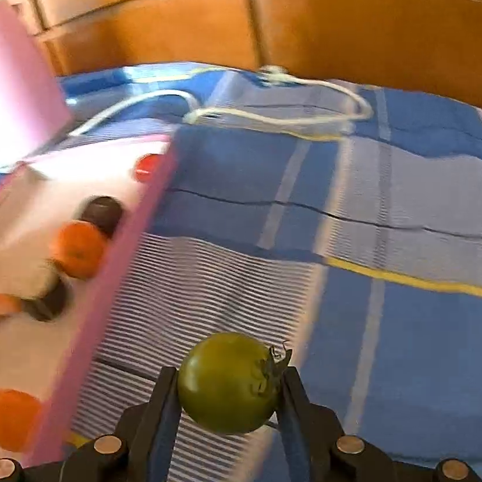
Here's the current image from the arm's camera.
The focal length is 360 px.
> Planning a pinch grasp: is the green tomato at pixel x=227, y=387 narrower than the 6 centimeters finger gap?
yes
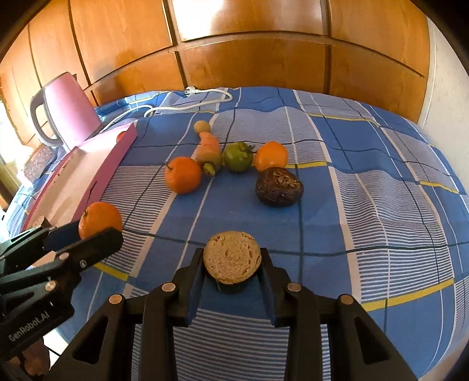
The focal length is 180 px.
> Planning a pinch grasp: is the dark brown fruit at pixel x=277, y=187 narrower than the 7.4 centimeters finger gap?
yes
